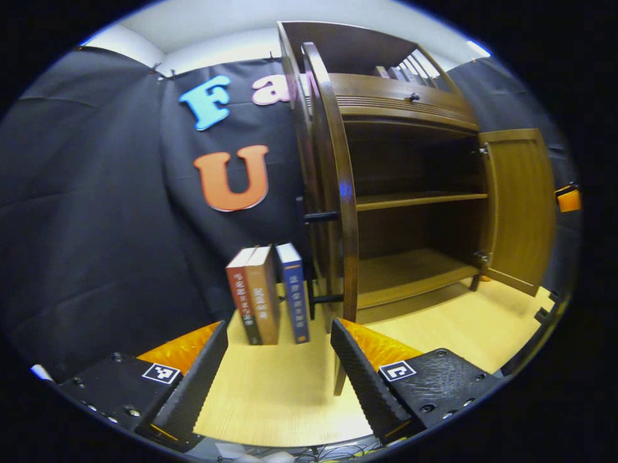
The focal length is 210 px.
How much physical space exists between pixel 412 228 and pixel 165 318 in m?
1.078

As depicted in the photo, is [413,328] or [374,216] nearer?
[413,328]

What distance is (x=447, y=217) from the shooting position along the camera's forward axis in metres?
0.709

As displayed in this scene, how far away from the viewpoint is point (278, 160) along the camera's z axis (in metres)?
0.795

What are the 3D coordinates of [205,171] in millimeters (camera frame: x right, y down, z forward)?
(-420, -288, 743)

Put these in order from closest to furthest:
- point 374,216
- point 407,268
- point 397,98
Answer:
point 397,98, point 407,268, point 374,216

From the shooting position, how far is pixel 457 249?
2.147ft

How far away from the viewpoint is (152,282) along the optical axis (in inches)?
22.46

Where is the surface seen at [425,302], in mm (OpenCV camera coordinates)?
(385, 253, 553)

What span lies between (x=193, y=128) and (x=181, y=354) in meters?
0.953

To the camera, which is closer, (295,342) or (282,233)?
(295,342)

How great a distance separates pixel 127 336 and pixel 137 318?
93 mm

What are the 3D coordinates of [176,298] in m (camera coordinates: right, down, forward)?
(-0.531, 0.312, 0.673)

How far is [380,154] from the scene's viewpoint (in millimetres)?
682

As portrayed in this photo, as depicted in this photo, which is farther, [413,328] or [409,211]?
[409,211]

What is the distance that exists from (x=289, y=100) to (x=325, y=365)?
3.473ft

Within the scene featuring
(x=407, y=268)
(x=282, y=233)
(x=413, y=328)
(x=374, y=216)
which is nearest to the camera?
(x=413, y=328)

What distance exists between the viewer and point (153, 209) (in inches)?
24.04

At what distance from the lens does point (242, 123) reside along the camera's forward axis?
72.8 cm

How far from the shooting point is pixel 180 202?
0.731 m

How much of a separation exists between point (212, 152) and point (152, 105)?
0.414m

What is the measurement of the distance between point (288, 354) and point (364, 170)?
697 millimetres

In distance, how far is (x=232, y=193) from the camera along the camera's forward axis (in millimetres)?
784
